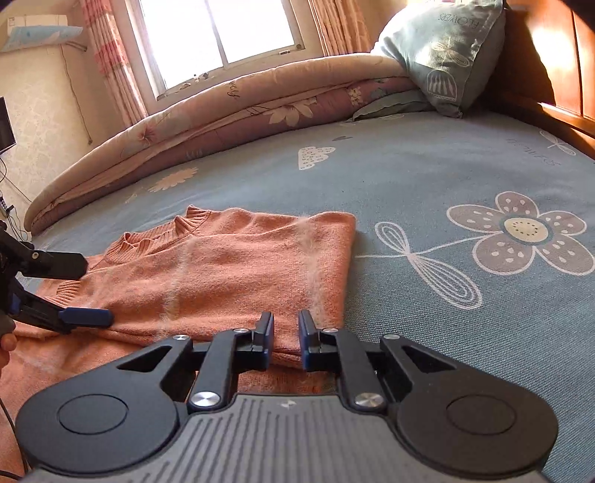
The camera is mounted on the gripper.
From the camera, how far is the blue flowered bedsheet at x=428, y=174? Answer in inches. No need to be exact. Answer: 12 inches
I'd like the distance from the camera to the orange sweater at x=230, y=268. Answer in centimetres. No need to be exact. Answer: 23 centimetres
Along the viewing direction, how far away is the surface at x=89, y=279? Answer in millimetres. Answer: 302 millimetres
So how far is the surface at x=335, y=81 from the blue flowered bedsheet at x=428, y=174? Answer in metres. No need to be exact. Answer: 0.54 metres
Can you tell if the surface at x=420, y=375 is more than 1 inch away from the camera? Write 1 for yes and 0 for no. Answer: 1
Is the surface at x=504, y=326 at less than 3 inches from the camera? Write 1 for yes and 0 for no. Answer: 0
